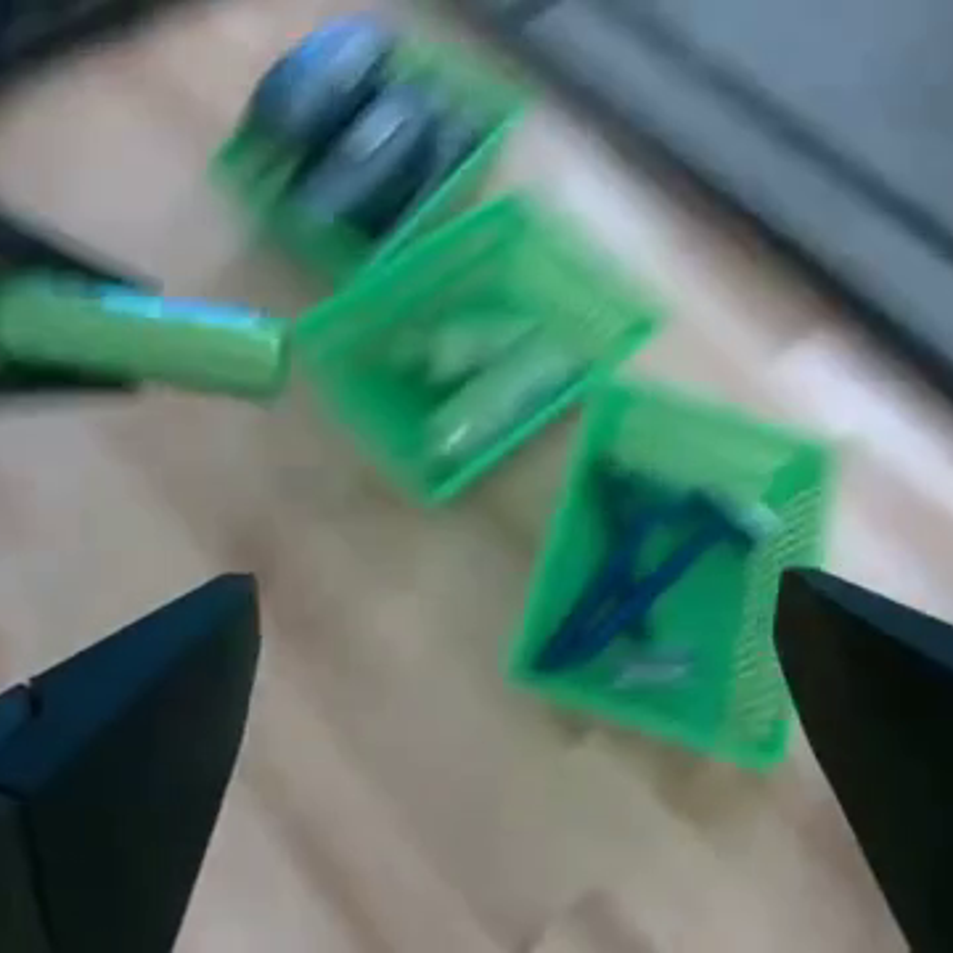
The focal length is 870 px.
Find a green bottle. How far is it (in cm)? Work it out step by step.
Pixel: (93, 329)
Endpoints: (103, 373), (116, 287)
Apparent size = √((116 − 103)² + (373 − 287)²) = 87 px
Physical size ≈ 2.3 cm
Distance = focal length × physical size ÷ apparent size = 870 × 2.3 ÷ 87 = 23.0 cm
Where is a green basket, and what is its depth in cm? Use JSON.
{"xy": [504, 263], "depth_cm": 47.2}
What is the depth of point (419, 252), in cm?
42.6
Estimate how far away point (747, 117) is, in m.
1.776
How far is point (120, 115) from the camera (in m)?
0.525
